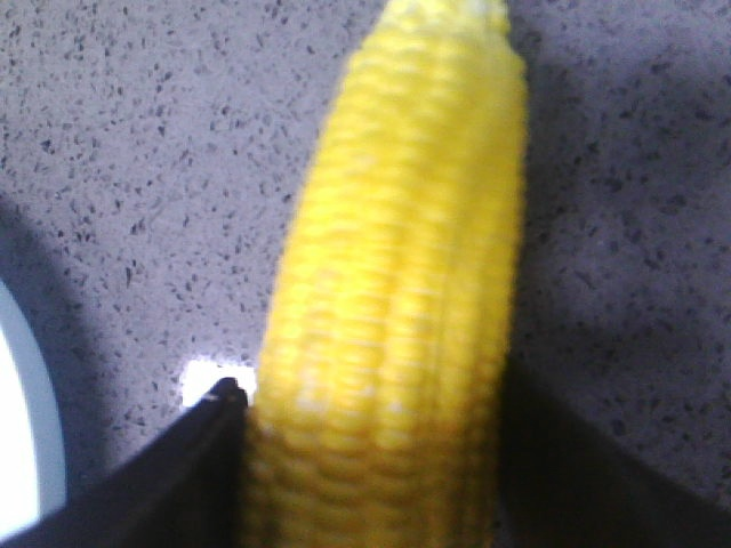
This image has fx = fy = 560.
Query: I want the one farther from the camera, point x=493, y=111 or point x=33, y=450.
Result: Point x=33, y=450.
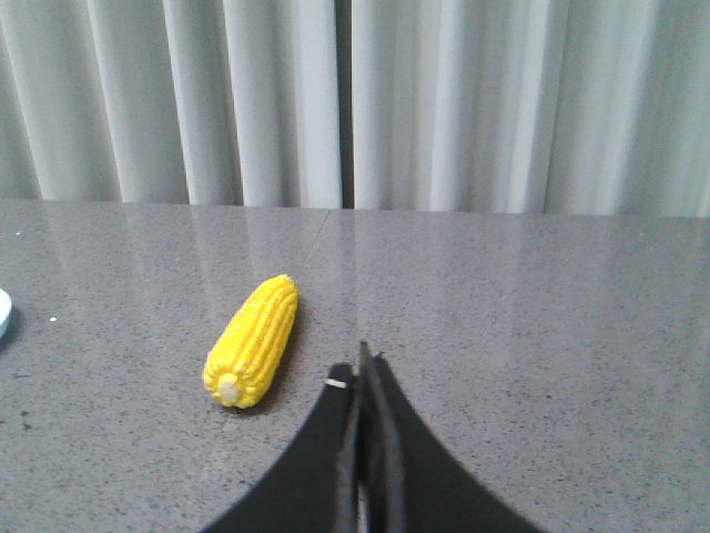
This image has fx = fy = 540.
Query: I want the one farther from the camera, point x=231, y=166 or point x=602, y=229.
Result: Point x=231, y=166.
